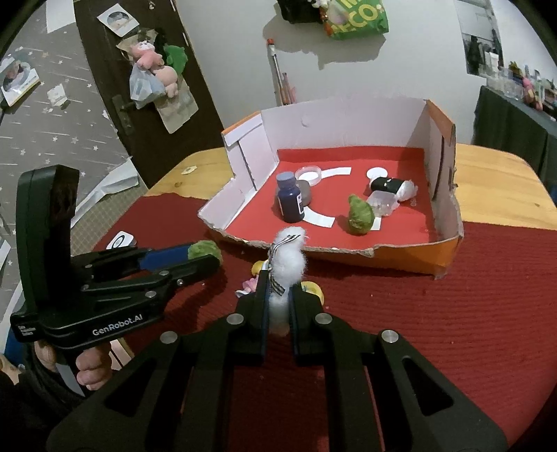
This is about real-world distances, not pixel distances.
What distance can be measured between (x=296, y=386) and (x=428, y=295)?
0.135 m

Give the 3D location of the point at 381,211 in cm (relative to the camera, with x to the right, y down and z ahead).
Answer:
(11.9, -1.1, 22.3)

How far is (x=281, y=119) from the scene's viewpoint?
33.7cm

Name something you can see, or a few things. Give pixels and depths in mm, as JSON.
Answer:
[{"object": "white plush", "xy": [289, 259], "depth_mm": 103}]

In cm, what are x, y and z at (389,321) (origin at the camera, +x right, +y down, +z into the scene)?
(9.2, 8.2, 14.6)

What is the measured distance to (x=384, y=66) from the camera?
32.84 inches

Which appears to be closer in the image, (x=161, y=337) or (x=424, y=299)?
(x=161, y=337)

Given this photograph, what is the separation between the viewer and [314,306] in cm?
8.9

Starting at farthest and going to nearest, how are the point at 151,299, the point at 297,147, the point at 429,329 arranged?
the point at 297,147
the point at 429,329
the point at 151,299

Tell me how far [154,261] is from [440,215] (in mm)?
289

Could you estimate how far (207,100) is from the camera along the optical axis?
1397 mm

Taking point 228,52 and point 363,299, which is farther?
point 228,52

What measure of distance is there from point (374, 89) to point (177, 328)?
133.6cm

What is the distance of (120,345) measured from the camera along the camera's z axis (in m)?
0.184

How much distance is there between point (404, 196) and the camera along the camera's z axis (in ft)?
0.728

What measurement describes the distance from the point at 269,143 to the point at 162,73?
111.2 centimetres

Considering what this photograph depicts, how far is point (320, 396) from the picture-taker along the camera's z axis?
4.64 inches

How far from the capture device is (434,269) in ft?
0.487
